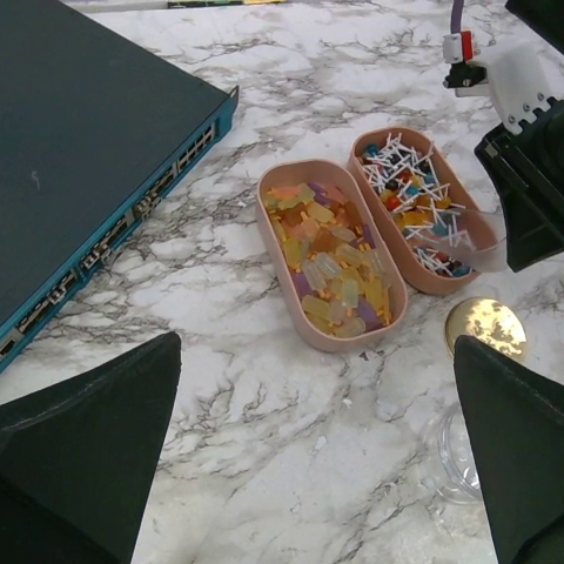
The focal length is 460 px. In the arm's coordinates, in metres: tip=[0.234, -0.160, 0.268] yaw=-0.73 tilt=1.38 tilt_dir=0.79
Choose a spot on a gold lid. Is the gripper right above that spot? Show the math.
Gold lid: at (483, 317)
Spot straight below the gripper: (259, 459)
Offset right in the picture ~ 0.213 m
Offset up in the picture ~ 0.140 m
Picture right, in the arm's axes = (cos(yaw), sin(yaw)) = (cos(-0.73), sin(-0.73)) = (0.745, -0.667)
Picture up, in the arm's axes = (-sin(yaw), cos(yaw)) = (0.667, 0.745)
Move = offset right * picture right + offset up * picture up = 0.213 * (0.745, -0.667) + 0.140 * (0.667, 0.745) = (0.252, -0.038) m
New position = tip + move = (0.234, -0.160) + (0.252, -0.038) = (0.486, -0.198) m
Distance to move = sqrt(0.252**2 + (-0.038)**2) = 0.255 m
Lined up (within 0.02 m)? 0.255 >= 0.02, so no
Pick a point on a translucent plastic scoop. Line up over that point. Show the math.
Translucent plastic scoop: at (478, 226)
Spot straight below the gripper: (259, 459)
Offset right in the picture ~ 0.208 m
Offset up in the picture ~ 0.233 m
Picture right, in the arm's axes = (cos(yaw), sin(yaw)) = (cos(-0.73), sin(-0.73)) = (0.745, -0.667)
Picture up, in the arm's axes = (-sin(yaw), cos(yaw)) = (0.667, 0.745)
Move = offset right * picture right + offset up * picture up = 0.208 * (0.745, -0.667) + 0.233 * (0.667, 0.745) = (0.310, 0.035) m
New position = tip + move = (0.234, -0.160) + (0.310, 0.035) = (0.544, -0.125) m
Distance to move = sqrt(0.310**2 + 0.035**2) = 0.312 m
Lined up before the move (within 0.02 m)? 0.312 >= 0.02, so no
